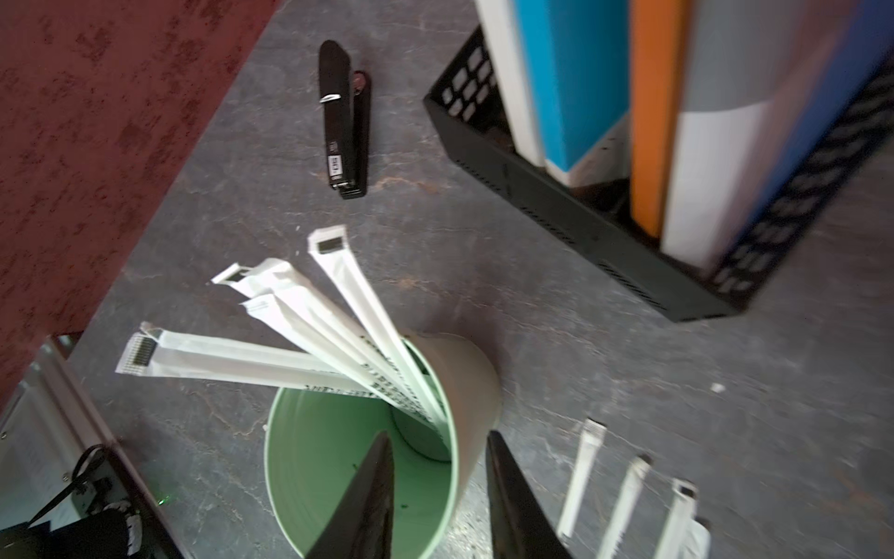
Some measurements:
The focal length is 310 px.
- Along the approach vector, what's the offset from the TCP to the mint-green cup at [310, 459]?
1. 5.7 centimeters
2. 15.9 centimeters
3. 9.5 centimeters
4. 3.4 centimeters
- 1.
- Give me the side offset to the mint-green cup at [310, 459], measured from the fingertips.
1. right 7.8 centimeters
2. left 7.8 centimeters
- 2.
